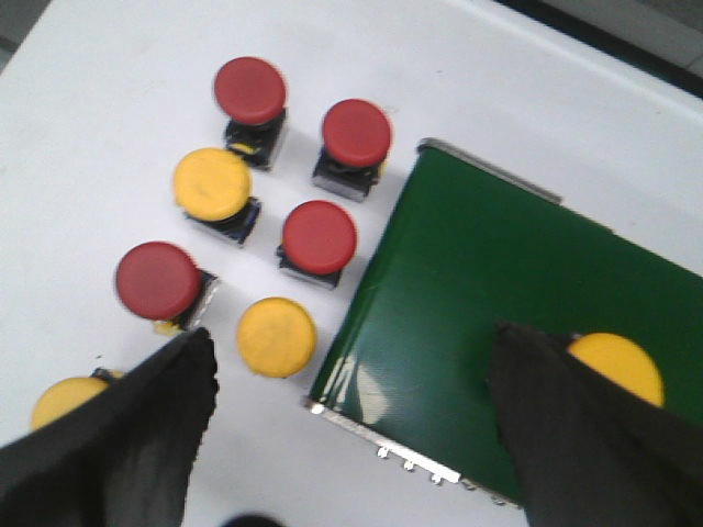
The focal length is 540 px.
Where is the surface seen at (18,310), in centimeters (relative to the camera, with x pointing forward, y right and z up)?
(31.4, -19.3, -4.1)

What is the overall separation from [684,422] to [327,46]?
343 millimetres

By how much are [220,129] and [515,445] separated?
0.292 metres

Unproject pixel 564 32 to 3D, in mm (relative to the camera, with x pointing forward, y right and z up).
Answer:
(404, 157, 154)

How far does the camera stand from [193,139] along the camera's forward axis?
0.348 meters

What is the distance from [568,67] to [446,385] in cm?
25.9

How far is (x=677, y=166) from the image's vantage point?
0.384 metres

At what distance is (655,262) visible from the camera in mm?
291

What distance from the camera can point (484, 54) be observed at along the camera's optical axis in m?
0.387

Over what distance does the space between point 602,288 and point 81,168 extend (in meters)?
0.311

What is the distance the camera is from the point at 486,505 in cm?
32.1

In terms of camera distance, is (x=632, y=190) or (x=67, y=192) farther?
(x=632, y=190)

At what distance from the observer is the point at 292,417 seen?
1.043 ft

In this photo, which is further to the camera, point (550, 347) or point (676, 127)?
point (676, 127)

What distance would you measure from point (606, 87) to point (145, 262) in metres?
0.335

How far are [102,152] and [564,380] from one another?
32.3cm

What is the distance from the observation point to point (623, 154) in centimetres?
38.1

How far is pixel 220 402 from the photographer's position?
0.315 meters

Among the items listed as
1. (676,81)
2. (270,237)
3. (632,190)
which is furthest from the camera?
(676,81)

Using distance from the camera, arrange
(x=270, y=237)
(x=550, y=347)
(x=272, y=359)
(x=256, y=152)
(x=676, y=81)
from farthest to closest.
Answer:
(x=676, y=81) → (x=270, y=237) → (x=256, y=152) → (x=272, y=359) → (x=550, y=347)

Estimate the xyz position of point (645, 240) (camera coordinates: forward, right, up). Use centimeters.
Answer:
(36.8, 19.9, -0.1)

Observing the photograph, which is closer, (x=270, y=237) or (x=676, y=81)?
(x=270, y=237)

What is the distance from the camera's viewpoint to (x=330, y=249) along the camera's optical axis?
0.265 m
